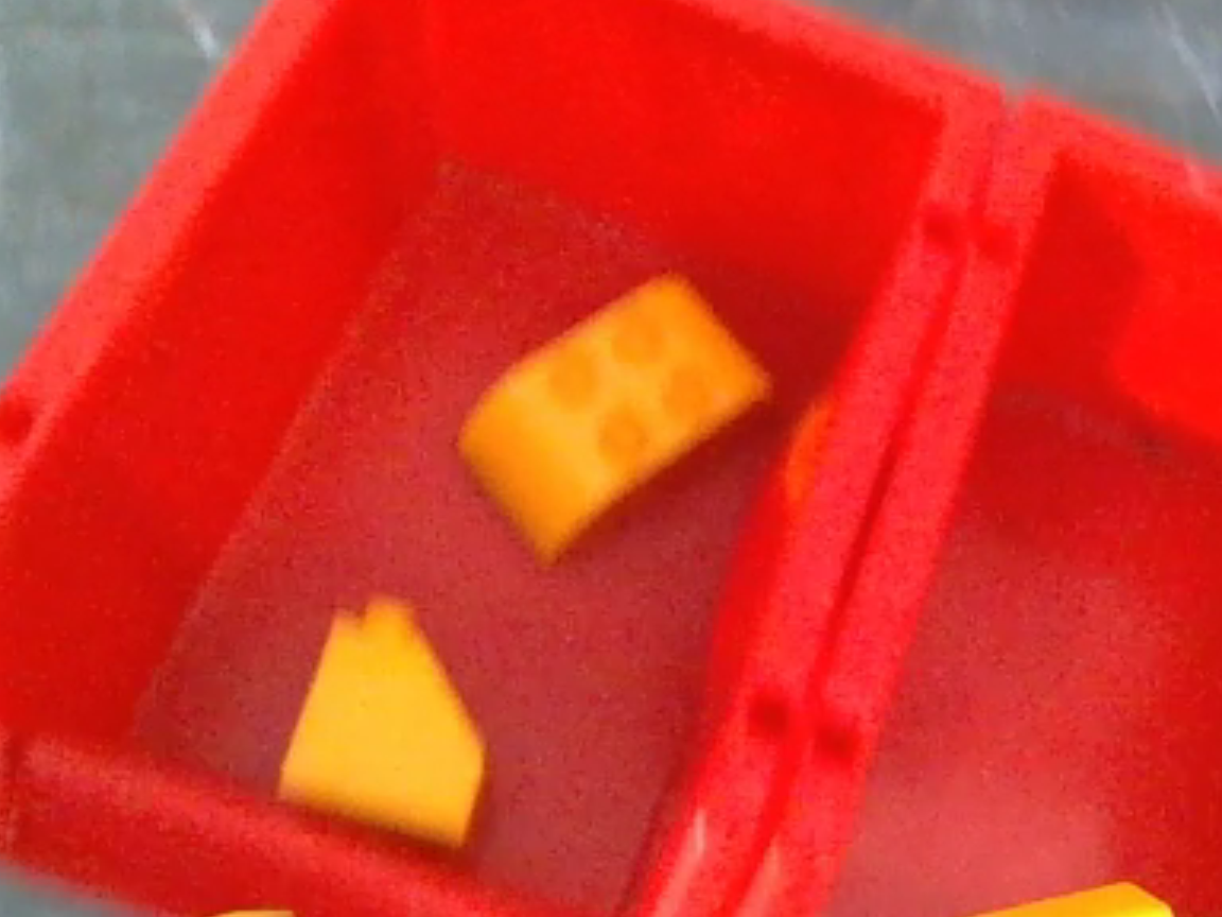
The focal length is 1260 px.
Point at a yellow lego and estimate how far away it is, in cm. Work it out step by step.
Position in the image: (596, 412)
Opposite edges: (490, 494), (719, 321)
Span in the image = √((719 - 490)² + (494 - 321)²) = 287 px
Physical span ≈ 5.8 cm
Depth = focal length · physical span / span in the image = 1260 · 5.8 / 287 = 25.5 cm
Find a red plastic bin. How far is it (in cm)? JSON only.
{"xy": [498, 109], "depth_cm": 25.6}
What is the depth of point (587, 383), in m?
0.246
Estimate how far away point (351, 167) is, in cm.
23.5
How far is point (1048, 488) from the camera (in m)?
0.281
